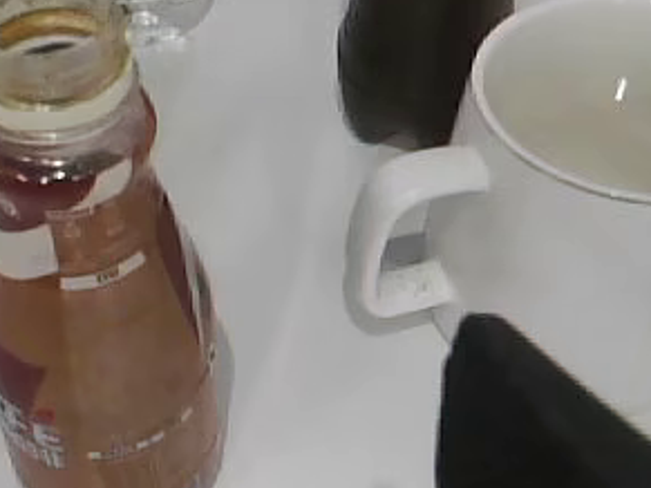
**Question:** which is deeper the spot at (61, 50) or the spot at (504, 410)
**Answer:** The spot at (61, 50)

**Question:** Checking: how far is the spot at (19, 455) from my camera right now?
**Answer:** Around 0.258 m

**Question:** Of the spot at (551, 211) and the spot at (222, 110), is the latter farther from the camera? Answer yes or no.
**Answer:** Yes

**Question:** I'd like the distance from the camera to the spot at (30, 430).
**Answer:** Around 0.243 m

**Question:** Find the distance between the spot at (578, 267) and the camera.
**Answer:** Around 0.277 m

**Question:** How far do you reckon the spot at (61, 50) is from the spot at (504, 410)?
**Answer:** Around 0.114 m

